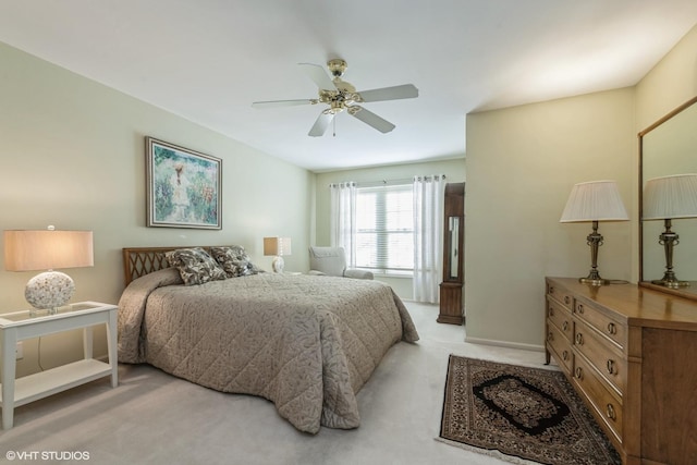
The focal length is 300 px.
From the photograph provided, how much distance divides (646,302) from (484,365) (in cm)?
134

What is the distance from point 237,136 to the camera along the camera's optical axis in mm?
4008

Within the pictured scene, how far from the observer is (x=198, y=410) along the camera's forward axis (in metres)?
1.95

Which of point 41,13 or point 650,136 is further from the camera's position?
point 650,136

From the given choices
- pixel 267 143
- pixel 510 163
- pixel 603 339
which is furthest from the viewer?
pixel 267 143

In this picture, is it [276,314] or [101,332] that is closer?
[276,314]

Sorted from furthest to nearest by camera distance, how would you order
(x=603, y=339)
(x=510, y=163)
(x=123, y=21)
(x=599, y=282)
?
(x=510, y=163) > (x=599, y=282) > (x=123, y=21) > (x=603, y=339)

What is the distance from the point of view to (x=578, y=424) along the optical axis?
180 centimetres

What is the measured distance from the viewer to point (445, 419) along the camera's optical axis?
6.09 ft

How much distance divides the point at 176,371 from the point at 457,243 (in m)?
3.62

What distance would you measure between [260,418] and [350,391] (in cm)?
59

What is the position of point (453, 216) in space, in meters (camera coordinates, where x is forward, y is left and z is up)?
(4.24, -1.49, 0.23)

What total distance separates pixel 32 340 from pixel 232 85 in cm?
257

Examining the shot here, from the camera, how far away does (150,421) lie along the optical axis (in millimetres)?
1818

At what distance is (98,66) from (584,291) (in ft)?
13.1

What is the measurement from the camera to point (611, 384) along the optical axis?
147 cm

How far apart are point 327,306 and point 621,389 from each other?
5.18 feet

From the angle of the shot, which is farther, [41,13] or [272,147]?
[272,147]

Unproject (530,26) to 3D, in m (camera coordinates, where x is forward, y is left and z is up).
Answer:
(1.89, -1.15, 1.30)

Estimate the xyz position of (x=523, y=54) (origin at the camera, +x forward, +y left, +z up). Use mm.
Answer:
(2186, -1279, 1299)

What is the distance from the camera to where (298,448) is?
63.1 inches

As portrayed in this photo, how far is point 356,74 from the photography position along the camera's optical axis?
2.46m

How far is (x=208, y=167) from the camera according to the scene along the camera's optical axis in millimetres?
3680
